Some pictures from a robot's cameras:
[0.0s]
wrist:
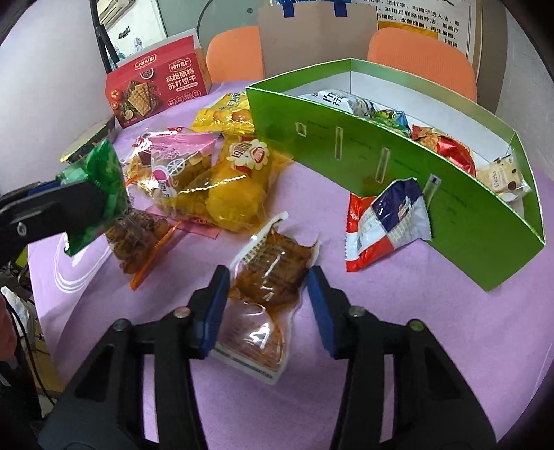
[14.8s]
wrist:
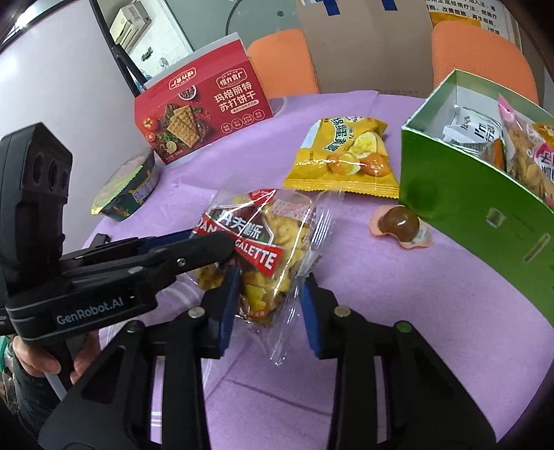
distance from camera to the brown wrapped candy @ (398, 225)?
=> Approximately 12.2 cm.
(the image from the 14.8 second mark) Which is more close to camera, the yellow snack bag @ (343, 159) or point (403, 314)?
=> Point (403, 314).
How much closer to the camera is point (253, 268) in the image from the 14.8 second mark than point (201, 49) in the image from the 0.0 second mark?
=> 25.5 cm.
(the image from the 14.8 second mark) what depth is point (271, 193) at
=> Approximately 13.8 cm.
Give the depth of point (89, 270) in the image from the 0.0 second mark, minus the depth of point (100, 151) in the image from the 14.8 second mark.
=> -30.0 cm.
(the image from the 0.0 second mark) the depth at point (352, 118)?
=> Approximately 11.8 cm.
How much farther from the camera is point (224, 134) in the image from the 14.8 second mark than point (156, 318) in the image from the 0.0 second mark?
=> 22.0 cm.
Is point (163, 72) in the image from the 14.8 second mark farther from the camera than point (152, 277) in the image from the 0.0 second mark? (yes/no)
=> Yes.
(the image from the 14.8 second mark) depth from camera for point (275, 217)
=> Approximately 12.3 cm.
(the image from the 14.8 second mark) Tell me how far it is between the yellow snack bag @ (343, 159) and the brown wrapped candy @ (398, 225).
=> Approximately 6.4 cm.
